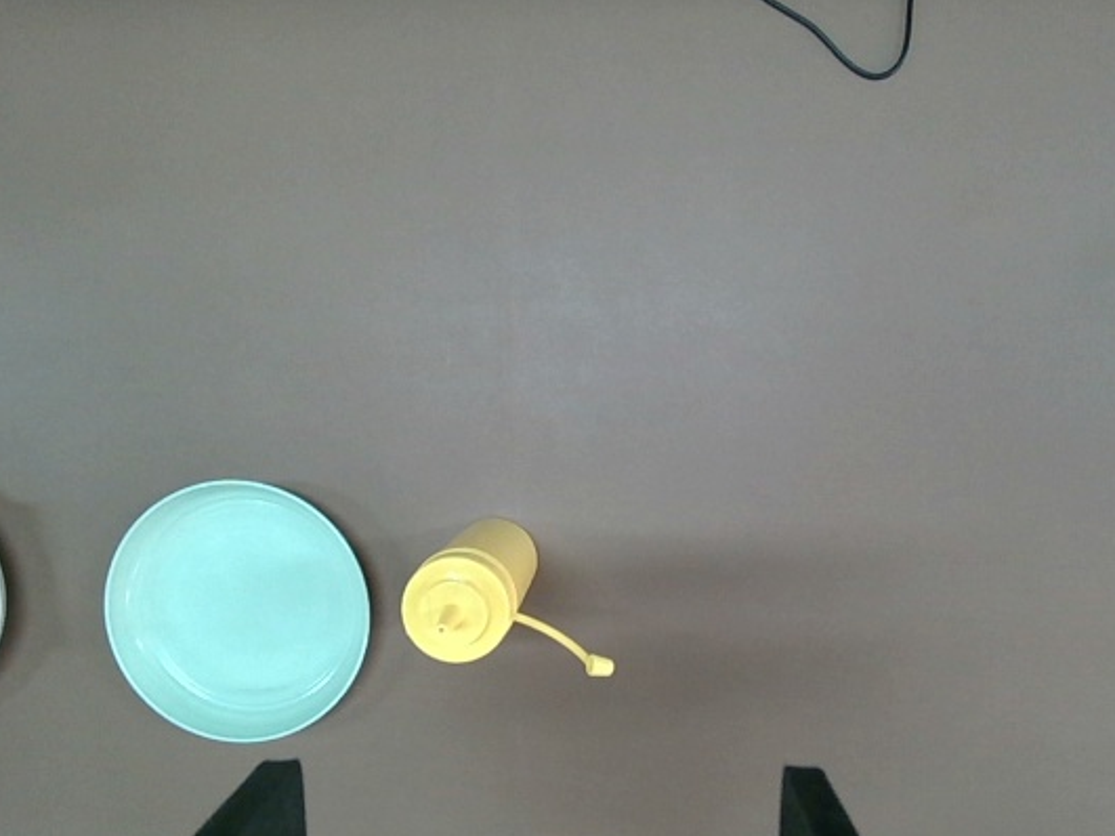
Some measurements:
Input: How broad is the plate at (236, 597)?
Output: 7.7 in
Input: How much distance lies between the yellow squeeze bottle at (460, 601) and the plate at (236, 597), point to point?
Output: 10.4 in
Input: So how far away from us is the yellow squeeze bottle at (460, 601) in this picture?
Output: 17.6 in
